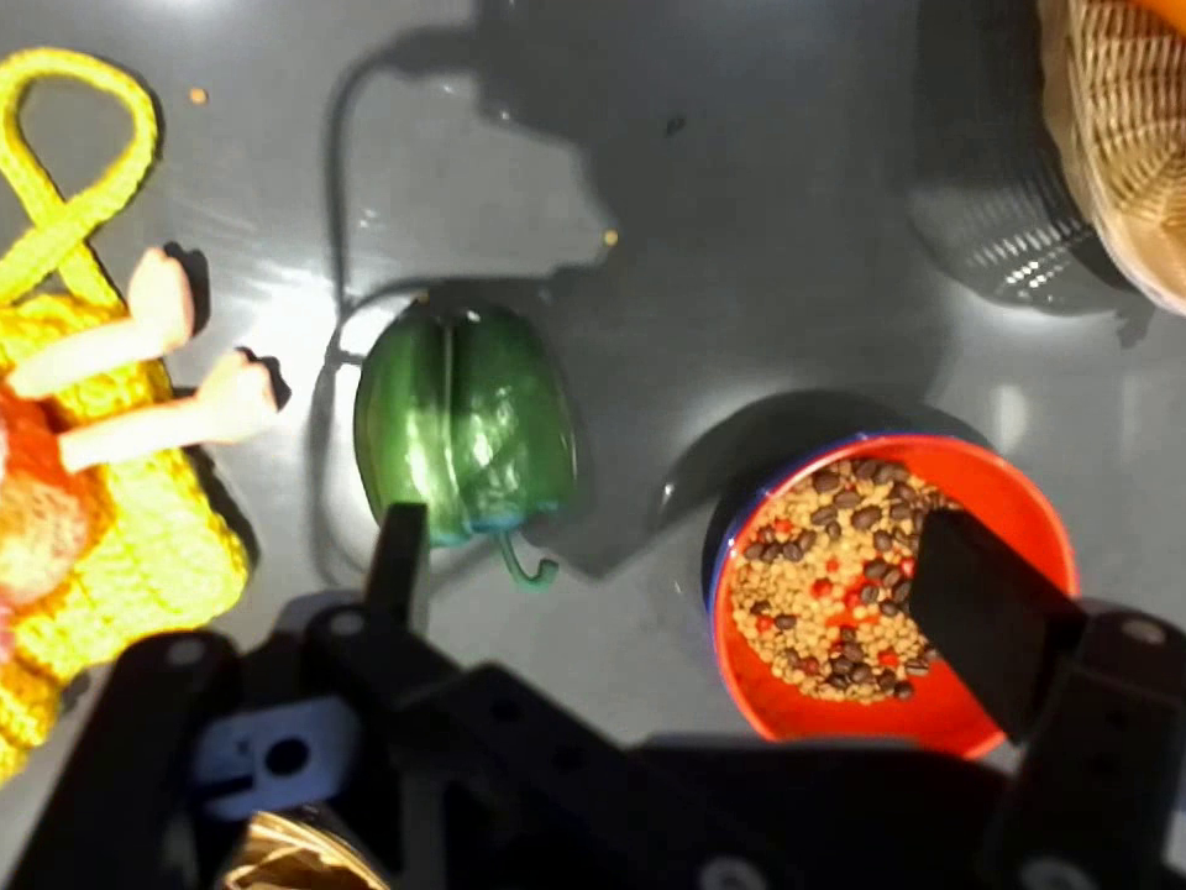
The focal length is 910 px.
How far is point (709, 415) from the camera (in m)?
0.381
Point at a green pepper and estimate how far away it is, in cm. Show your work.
Position in the image: (465, 420)
Opposite edges: (437, 309), (483, 536)
Apparent span = √((483 - 437)² + (536 - 309)²) = 232 px
Actual span ≈ 7.9 cm
Depth = focal length × actual span / apparent span = 910 × 7.9 / 232 = 31.0 cm
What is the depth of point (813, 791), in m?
0.090
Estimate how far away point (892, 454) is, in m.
0.365
